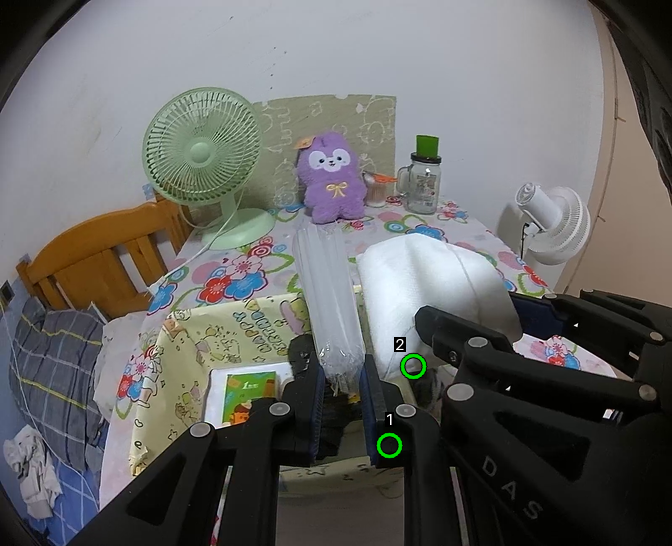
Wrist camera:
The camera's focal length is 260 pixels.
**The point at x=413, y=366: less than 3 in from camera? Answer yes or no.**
no

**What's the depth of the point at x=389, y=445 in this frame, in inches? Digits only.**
2.6

